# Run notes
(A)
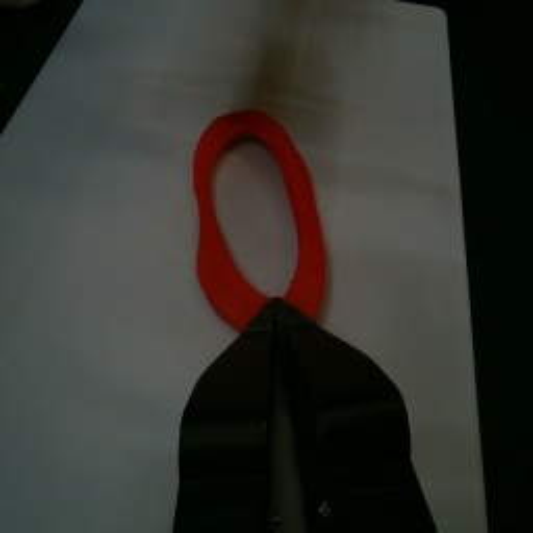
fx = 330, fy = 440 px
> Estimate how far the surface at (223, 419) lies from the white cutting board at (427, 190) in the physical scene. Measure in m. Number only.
0.154
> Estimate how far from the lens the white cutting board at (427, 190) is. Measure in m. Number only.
0.177
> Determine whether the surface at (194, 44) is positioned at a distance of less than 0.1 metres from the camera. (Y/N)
N.
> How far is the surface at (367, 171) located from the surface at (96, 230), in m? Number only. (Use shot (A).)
0.148
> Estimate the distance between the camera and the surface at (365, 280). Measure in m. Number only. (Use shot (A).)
0.158
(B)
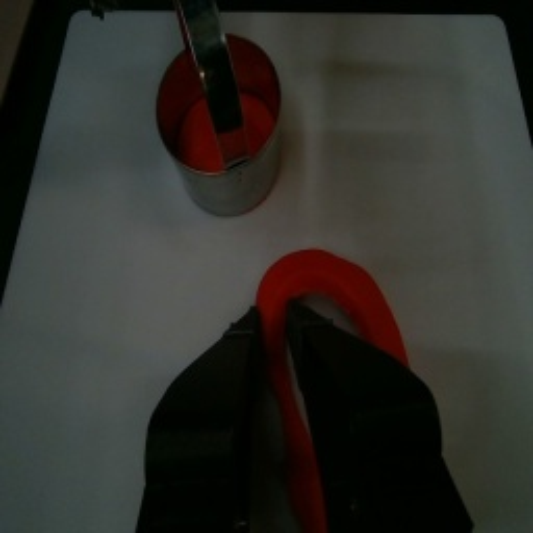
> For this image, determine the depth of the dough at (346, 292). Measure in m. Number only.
0.142
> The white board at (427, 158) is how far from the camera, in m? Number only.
0.173
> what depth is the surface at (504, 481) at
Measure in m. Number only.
0.132
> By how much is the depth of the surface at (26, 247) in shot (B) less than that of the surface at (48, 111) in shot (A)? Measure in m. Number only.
0.033
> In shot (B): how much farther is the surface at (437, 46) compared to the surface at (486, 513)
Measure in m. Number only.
0.062
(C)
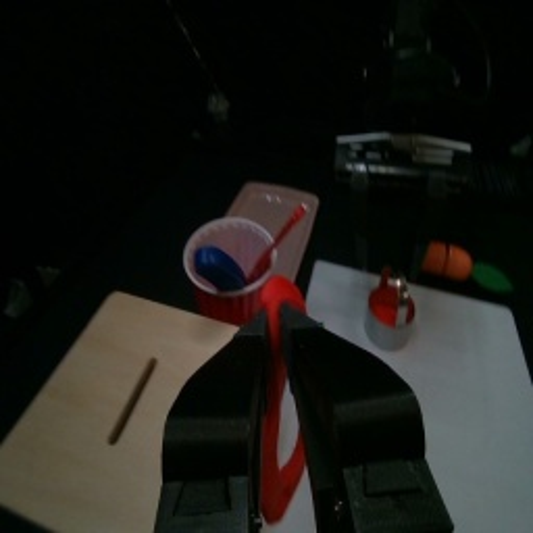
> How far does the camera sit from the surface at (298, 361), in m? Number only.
0.106
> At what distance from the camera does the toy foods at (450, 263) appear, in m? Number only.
0.411
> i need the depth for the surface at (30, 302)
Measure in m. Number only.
0.440
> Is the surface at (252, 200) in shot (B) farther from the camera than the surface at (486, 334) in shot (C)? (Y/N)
N.
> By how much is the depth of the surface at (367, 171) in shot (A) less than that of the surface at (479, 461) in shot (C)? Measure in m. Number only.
0.108
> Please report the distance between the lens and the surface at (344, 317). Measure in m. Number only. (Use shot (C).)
0.392
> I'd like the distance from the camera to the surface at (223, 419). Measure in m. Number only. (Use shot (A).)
0.072
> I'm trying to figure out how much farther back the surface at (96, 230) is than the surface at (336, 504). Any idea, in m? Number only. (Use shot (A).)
0.103
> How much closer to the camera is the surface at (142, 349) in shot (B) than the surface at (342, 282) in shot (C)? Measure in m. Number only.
0.271
